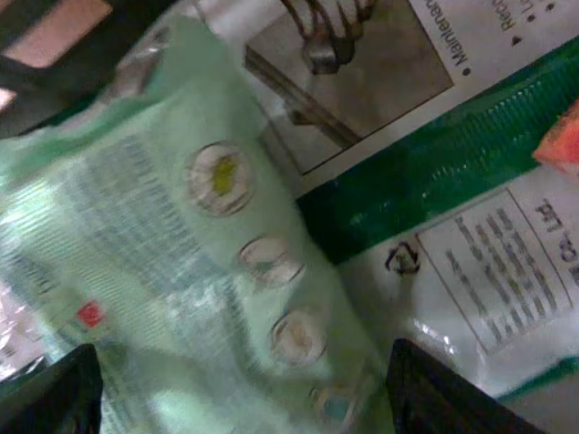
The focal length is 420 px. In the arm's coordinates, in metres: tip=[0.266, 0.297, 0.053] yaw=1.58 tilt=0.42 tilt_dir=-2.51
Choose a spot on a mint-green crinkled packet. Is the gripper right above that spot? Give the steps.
Mint-green crinkled packet: pixel (127, 217)
Spot straight below the gripper: (243, 365)
Offset right in the picture ≈ -0.024 m
Offset up in the picture ≈ 0.034 m
Picture right, in the arm's axes = (cos(yaw), sin(yaw)) = (cos(1.58), sin(1.58)) = (-0.009, 1.000)
Picture up, in the arm's axes = (-sin(yaw), cos(yaw)) = (-1.000, -0.009)
Move = offset right * picture right + offset up * picture up = -0.024 * (-0.009, 1.000) + 0.034 * (-1.000, -0.009) = (-0.034, -0.024) m
New position = tip + move = (0.266, 0.297) + (-0.034, -0.024) = (0.232, 0.273) m
Length of the move = sqrt((-0.034)^2 + (-0.024)^2) = 0.042 m
Lined up (within 0.02 m)? 0.042 >= 0.02, so no
